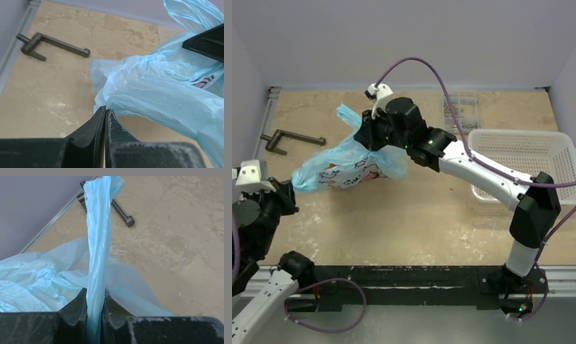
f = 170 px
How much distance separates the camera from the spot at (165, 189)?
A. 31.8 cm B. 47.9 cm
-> B.
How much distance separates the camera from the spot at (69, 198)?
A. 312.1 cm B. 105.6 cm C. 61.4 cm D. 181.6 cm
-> C.
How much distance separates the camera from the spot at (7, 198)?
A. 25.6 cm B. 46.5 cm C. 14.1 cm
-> B.
